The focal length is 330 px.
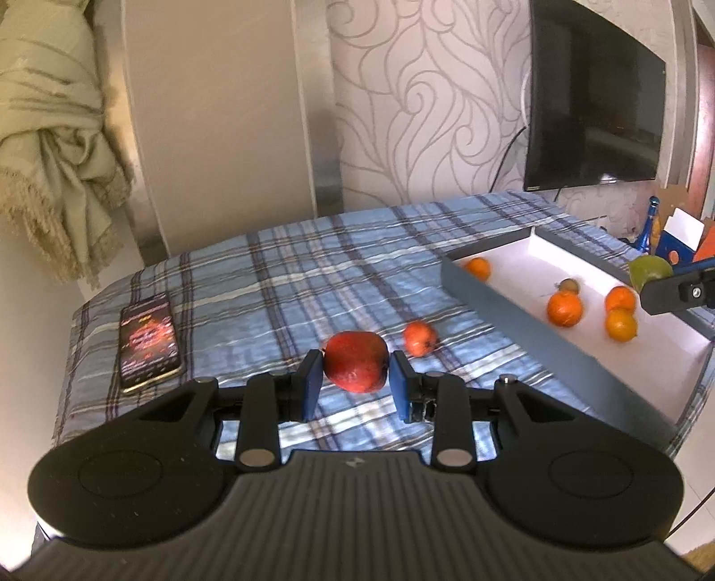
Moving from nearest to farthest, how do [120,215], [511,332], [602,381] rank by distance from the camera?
[602,381] < [511,332] < [120,215]

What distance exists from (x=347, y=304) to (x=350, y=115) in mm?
414

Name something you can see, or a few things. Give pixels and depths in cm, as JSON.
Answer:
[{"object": "blue plaid cloth", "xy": [276, 268], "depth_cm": 44.4}, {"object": "glossy round red apple", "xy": [355, 368], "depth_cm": 14.4}]

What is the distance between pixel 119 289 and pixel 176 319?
0.519ft

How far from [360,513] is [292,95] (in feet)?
1.920

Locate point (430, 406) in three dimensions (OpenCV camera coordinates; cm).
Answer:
(2.4, 4.0, 10.0)

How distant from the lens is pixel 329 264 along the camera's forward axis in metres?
0.452

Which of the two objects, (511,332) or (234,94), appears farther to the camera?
(234,94)

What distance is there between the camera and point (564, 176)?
2.483 ft

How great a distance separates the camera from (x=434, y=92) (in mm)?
624

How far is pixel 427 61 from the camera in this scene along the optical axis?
1.912 feet

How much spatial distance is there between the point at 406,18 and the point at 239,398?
723 mm

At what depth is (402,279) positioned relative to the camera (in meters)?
0.412

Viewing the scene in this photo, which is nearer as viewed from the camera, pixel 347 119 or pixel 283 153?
pixel 283 153

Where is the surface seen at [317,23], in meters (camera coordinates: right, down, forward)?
(-0.065, -0.425, 0.430)

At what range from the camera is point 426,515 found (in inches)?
1.76

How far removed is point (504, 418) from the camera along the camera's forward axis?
0.077 m

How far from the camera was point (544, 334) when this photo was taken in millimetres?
254
